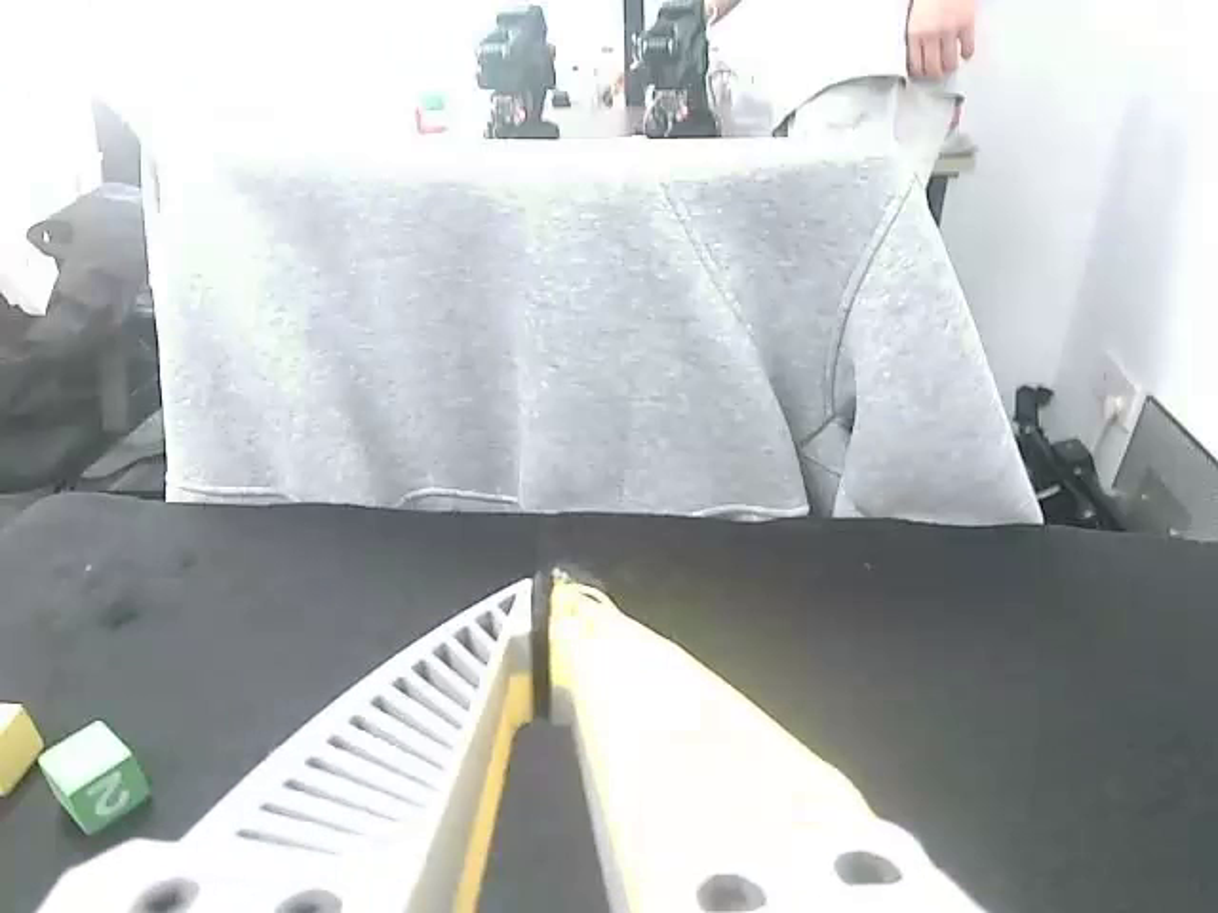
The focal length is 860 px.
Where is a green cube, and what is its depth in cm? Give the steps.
Position in the image: (94, 777)
Opposite edges: (68, 736), (121, 817)
Apparent span = √((121 − 68)² + (817 − 736)²) = 97 px
Actual span ≈ 4.0 cm
Depth = focal length × actual span / apparent span = 860 × 4.0 / 97 = 35.5 cm
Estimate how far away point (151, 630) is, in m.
0.48
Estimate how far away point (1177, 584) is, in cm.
47.1
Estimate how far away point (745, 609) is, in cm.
46.8
